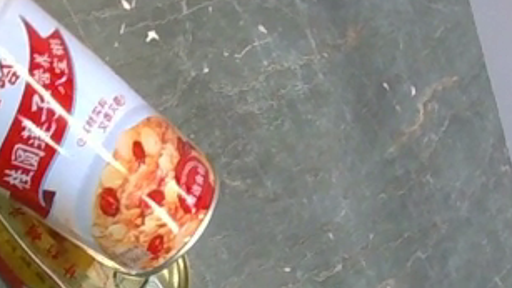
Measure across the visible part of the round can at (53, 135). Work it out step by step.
Actual span ~ 5.9 cm
Opposite edges: (2, 192), (111, 72)
Span in pixels = sqrt((111 - 2)**2 + (192 - 72)**2) = 162 px
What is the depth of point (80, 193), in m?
0.238
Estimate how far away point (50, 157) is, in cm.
22.7
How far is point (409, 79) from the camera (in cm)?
61.2
